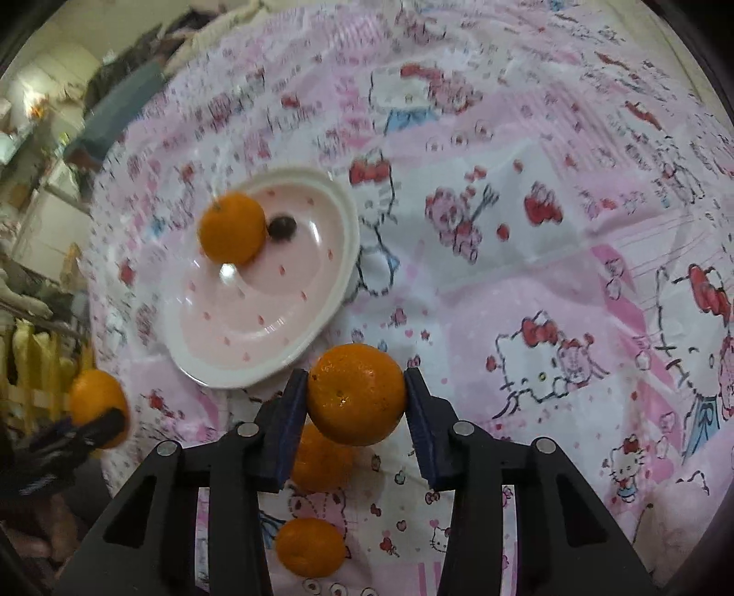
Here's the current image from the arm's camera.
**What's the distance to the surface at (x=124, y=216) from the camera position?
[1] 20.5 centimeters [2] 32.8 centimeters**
[2] 32.8 centimeters

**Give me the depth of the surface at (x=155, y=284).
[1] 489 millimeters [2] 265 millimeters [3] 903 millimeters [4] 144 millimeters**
[2] 265 millimeters

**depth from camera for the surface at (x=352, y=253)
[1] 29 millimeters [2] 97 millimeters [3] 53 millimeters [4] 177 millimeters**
[4] 177 millimeters

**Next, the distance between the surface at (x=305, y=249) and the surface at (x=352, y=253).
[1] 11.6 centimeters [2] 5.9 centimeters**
[2] 5.9 centimeters

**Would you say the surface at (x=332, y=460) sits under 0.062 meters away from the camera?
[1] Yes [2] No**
[2] No

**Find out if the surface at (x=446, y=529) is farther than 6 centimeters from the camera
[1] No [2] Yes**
[2] Yes

